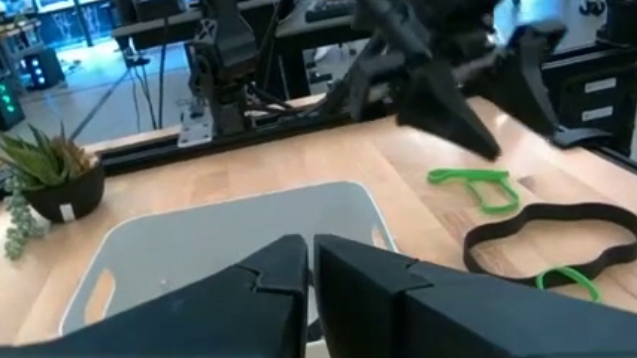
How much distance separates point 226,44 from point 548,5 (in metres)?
4.06

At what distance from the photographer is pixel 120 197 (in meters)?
0.60

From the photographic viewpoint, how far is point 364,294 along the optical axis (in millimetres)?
76

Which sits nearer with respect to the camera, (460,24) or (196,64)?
(460,24)

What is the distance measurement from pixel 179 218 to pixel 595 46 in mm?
683

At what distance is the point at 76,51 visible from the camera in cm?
415.1

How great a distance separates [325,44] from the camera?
1.16 m

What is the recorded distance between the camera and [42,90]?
13.743ft

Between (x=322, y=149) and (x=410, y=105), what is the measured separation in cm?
26.3

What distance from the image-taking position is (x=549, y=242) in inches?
15.77

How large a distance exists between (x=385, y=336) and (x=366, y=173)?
48.5 cm

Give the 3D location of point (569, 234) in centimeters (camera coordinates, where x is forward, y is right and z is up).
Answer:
(40.7, 19.5, -4.4)

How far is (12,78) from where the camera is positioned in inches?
150.95

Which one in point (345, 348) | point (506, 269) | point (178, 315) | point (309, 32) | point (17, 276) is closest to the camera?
point (178, 315)

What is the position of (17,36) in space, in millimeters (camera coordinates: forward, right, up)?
(3946, -2670, 1265)

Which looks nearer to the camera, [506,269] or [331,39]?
[506,269]

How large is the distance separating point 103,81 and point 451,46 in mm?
4257

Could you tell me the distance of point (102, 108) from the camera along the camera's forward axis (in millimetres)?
3488

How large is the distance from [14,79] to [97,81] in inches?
27.48

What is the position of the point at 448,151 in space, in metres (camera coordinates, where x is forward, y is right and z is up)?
(0.573, 0.145, 0.032)

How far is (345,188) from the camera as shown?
36.0 centimetres

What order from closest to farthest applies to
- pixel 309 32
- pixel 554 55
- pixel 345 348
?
pixel 345 348 < pixel 554 55 < pixel 309 32

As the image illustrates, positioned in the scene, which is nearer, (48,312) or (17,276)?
(48,312)
